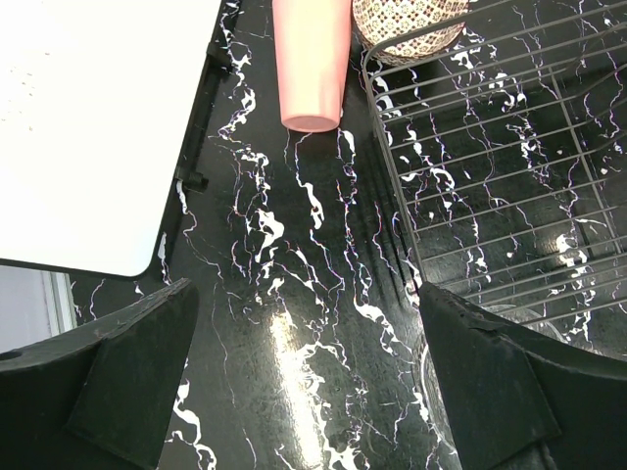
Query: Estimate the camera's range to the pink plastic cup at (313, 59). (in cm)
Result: 36.8 centimetres.
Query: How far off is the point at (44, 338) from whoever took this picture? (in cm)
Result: 42.6 centimetres.
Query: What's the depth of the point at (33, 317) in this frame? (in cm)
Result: 42.8 centimetres.
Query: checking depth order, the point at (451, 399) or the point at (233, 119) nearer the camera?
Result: The point at (451, 399).
